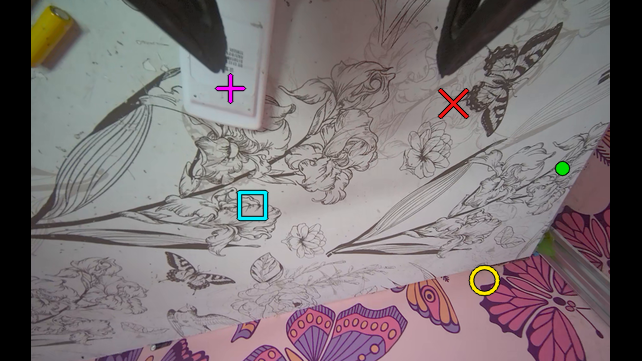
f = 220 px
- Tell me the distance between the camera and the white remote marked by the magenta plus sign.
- 16.0 centimetres
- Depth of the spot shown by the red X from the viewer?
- 19.2 centimetres
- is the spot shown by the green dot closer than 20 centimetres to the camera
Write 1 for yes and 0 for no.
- 0
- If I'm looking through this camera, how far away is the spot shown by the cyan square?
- 24.3 centimetres
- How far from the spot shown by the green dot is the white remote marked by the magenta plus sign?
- 37.1 centimetres
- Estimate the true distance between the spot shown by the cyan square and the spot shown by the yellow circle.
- 42.4 centimetres
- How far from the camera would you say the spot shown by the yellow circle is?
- 37.6 centimetres
